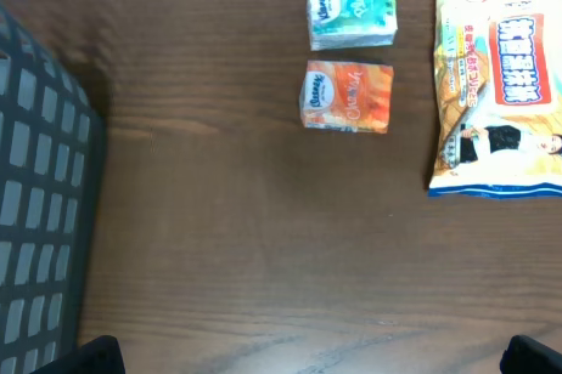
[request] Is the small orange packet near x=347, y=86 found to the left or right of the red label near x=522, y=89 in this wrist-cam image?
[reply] Left.
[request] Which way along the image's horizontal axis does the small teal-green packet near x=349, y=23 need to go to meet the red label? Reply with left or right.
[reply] Right.
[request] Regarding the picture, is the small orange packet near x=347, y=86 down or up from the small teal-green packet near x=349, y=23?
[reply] Down.
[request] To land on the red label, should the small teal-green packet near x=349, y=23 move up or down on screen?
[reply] Down.
